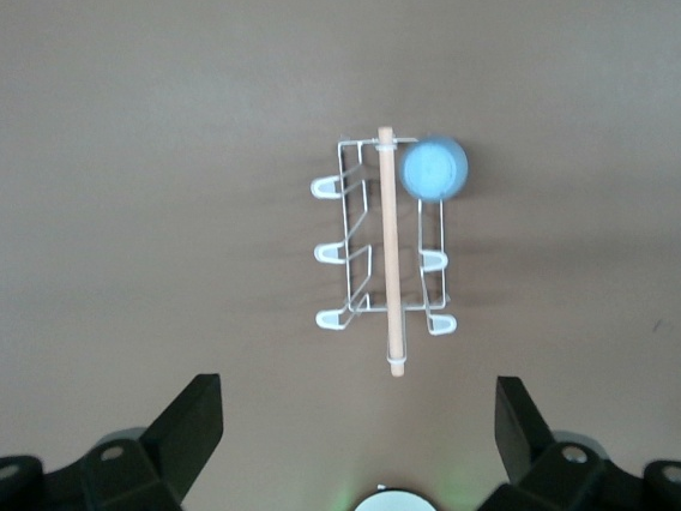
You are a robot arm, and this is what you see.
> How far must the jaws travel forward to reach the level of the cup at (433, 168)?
295 mm
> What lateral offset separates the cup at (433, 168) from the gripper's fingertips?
right by 54 mm
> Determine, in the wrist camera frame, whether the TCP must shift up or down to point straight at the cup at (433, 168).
up
